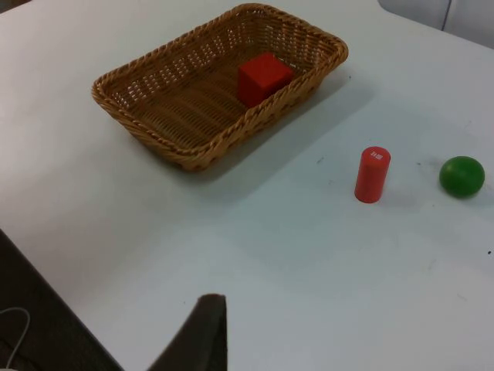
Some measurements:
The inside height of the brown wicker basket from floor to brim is 5.6 centimeters.
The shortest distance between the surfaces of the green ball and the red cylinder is 6.2 centimeters.
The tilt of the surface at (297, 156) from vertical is 90°.
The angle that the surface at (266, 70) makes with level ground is 2°.
